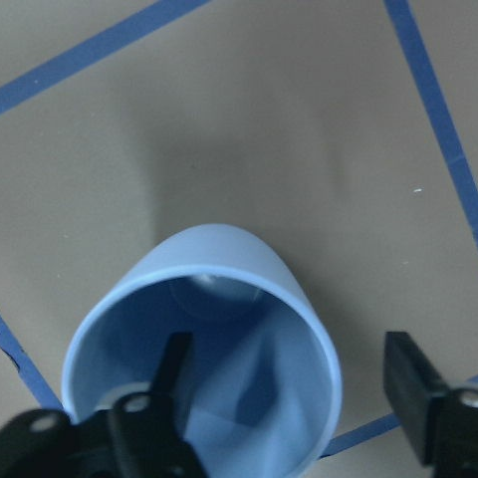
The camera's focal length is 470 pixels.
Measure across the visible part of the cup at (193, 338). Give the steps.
Real size: about 7.5 cm
Edge pixels: (100, 301), (341, 399)
Apparent size = sqrt((341 - 100)^2 + (399 - 301)^2) = 260 px
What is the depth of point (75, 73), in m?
0.20
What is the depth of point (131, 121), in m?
0.21
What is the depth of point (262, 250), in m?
0.19
